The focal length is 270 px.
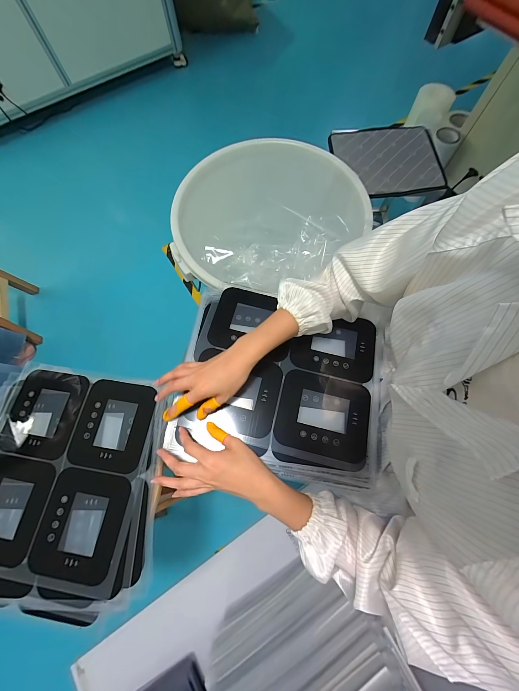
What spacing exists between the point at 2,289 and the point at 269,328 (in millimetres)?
1387

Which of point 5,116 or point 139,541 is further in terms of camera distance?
point 5,116

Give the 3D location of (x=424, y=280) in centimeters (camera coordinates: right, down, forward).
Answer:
(19.4, -7.7, 31.9)

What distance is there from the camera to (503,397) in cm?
20.6

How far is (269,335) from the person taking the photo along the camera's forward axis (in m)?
0.411

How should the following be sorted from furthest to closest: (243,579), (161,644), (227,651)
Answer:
(243,579), (161,644), (227,651)

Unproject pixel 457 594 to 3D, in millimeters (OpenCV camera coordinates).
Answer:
(165, 207, 226)

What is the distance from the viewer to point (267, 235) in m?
1.034

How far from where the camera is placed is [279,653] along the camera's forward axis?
0.589 m

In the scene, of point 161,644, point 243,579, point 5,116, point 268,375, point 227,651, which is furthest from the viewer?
point 5,116

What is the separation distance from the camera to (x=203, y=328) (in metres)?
0.482

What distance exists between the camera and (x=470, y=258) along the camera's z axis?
0.254 m

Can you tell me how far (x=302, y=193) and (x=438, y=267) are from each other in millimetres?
613

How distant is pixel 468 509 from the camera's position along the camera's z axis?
22.7 cm

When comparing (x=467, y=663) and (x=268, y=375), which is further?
(x=268, y=375)

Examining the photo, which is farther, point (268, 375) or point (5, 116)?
point (5, 116)

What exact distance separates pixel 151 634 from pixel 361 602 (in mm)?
1130

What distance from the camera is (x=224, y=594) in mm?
1152

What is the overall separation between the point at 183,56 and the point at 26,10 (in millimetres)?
740

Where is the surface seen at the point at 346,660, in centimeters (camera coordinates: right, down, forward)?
(15.2, 55.2, 47.4)

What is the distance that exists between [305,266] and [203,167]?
0.382 meters

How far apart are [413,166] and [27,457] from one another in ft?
3.905

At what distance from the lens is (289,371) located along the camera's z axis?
1.533ft
